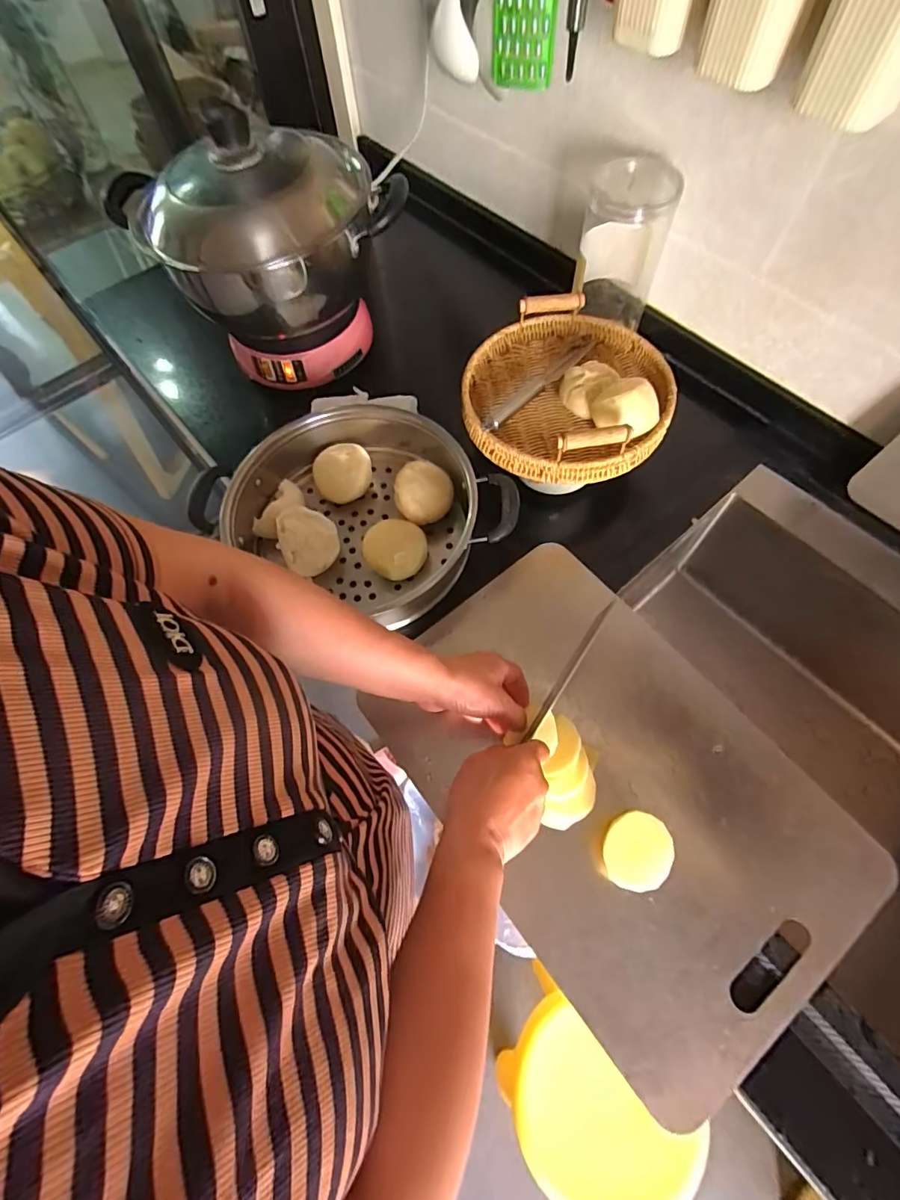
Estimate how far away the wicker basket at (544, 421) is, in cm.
54.3
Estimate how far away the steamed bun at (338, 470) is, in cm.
60.5
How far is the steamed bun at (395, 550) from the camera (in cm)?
56.0
